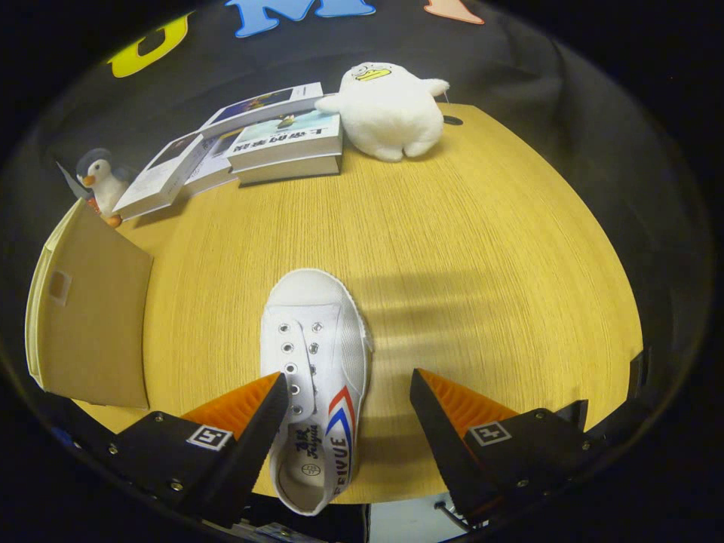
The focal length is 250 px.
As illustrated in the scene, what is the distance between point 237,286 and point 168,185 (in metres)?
0.260

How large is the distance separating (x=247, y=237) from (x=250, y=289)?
3.41 inches

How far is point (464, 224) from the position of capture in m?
0.264

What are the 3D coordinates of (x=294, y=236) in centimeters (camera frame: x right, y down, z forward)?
(-7.9, -4.8, 28.3)

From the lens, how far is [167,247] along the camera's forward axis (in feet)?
1.018

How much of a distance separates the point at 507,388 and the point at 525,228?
0.687 feet

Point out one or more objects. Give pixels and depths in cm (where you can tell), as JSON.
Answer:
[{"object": "storage box", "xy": [88, 317]}, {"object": "wooden table", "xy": [477, 249], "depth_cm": 24.8}, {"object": "white plush toy", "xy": [390, 109], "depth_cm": 25.5}, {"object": "small penguin toy", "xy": [99, 181]}, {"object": "white canvas shoe", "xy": [316, 362], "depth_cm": 16.2}]

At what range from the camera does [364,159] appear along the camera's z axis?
1.119 ft

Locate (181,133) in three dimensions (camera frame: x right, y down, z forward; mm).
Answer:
(-569, -525, 511)

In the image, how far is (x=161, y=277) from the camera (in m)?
0.283

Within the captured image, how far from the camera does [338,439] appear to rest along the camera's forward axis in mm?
132

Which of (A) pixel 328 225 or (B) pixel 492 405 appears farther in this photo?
(A) pixel 328 225

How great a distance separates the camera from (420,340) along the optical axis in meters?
0.211

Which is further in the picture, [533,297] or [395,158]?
[395,158]

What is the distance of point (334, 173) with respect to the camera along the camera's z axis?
33.1cm

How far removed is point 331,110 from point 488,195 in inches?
10.48

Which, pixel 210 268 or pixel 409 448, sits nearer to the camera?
pixel 409 448

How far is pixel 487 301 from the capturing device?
0.220 metres
